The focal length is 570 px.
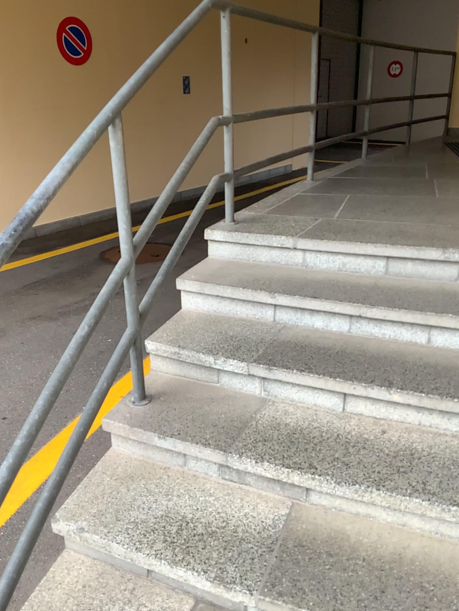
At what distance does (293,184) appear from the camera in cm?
339

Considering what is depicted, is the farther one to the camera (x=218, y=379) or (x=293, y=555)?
(x=218, y=379)

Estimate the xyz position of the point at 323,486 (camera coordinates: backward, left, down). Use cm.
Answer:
(-161, -27, 51)

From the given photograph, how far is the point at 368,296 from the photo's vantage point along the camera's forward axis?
2164 millimetres

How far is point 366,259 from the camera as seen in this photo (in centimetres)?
235

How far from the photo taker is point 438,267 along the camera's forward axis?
2.27 m

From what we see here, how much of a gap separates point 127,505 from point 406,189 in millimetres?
2460

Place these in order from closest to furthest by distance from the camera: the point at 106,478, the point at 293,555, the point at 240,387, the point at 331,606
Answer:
the point at 331,606 → the point at 293,555 → the point at 106,478 → the point at 240,387

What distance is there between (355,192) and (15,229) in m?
2.40

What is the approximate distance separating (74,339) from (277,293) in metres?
0.98

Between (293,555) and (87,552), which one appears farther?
(87,552)

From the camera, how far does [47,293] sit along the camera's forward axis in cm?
446

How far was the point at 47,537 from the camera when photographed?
1.67 meters

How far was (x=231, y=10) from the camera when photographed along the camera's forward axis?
2.55 metres

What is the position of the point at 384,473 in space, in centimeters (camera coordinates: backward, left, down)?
(-161, -44, 47)

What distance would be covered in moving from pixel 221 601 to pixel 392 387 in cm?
81

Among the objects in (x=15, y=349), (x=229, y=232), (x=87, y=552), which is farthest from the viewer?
(x=15, y=349)

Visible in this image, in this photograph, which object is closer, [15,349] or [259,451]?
[259,451]

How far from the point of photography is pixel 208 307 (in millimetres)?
2345

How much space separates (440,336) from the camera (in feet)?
6.64

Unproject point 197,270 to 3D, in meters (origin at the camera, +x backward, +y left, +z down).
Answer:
(-2.45, 0.14, -0.15)

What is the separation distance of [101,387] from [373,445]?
859 mm

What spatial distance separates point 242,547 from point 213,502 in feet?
0.64
